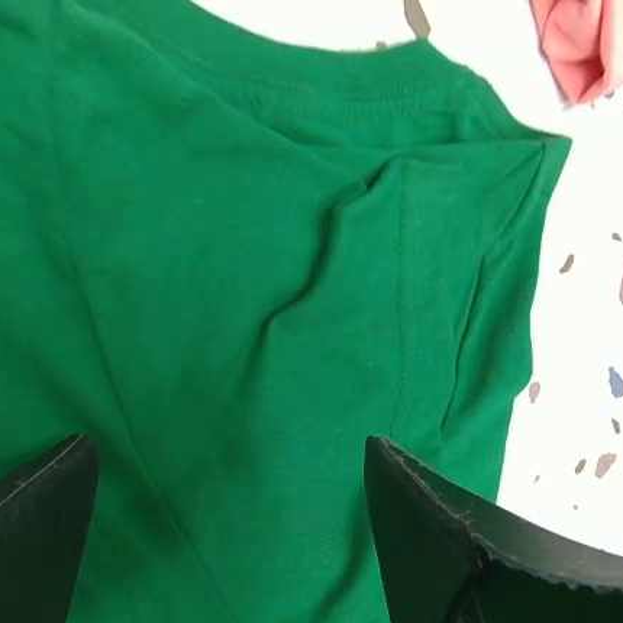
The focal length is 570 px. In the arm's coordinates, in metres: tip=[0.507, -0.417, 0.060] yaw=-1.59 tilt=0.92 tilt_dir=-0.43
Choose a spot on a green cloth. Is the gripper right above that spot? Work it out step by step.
Green cloth: pixel (216, 249)
Spot straight below the gripper: (185, 428)
Error right in the image ≈ 0.012 m
Error up in the image ≈ 0.056 m
Image right, in the arm's axes = (cos(yaw), sin(yaw)) = (cos(-1.59), sin(-1.59)) = (-0.019, -1.000)
Image up, in the arm's axes = (-sin(yaw), cos(yaw)) = (1.000, -0.019)
Move = error right × image right + error up × image up = 0.012 × (-0.019, -1.000) + 0.056 × (1.000, -0.019) = (0.056, -0.013) m
Goal = tip + move = (0.507, -0.417) + (0.056, -0.013) = (0.563, -0.430) m
Length of the move = √(0.056² + (-0.013)²) = 0.057 m
Lined up (within 0.02 m)? 0.057 ≥ 0.02, so no
